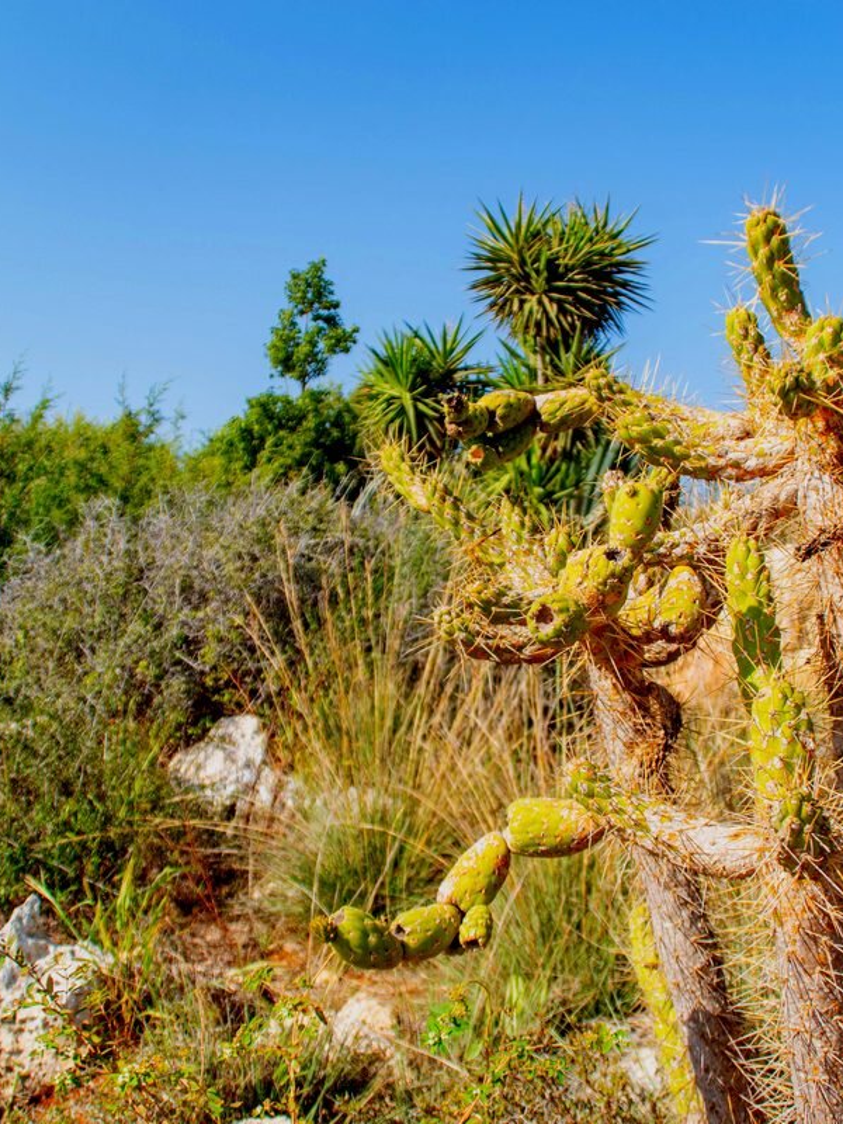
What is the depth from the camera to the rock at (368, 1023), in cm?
320.7
